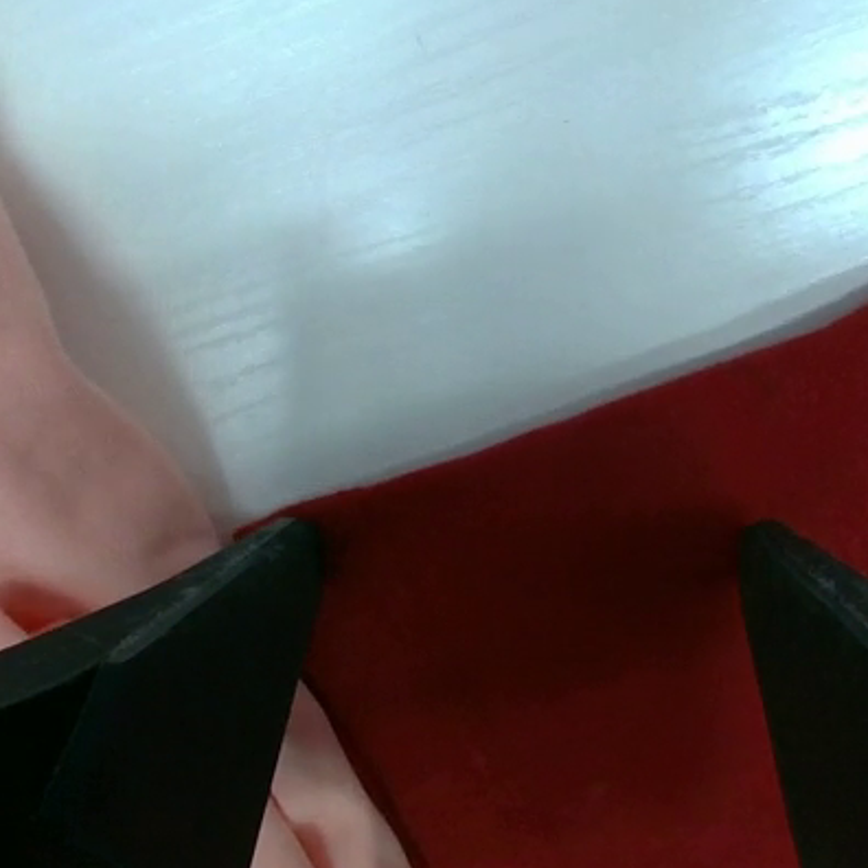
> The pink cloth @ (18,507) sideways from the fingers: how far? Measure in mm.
74 mm left to line up with the pink cloth @ (18,507).
